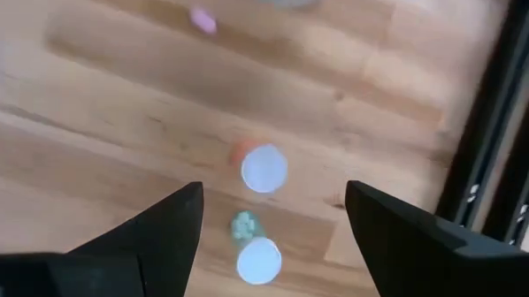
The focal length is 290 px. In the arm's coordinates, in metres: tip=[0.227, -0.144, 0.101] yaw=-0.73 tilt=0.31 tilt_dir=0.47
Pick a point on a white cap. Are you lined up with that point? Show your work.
White cap: at (262, 171)
Spot straight below the gripper: (248, 156)
Error right in the image ≈ 0.007 m
Error up in the image ≈ -0.008 m
Image right, in the arm's axes = (cos(yaw), sin(yaw)) = (cos(-0.73), sin(-0.73)) = (0.745, -0.667)
Image up, in the arm's axes = (-sin(yaw), cos(yaw)) = (0.667, 0.745)
Move = error right × image right + error up × image up = 0.007 × (0.745, -0.667) + (-0.008) × (0.667, 0.745) = (0.000, -0.011) m
Target = tip + move = (0.227, -0.144) + (0.000, -0.011) = (0.227, -0.155) m
Distance to move = √(0.000² + (-0.011)²) = 0.011 m
Lined up (within 0.02 m)? 0.011 < 0.02, so yes
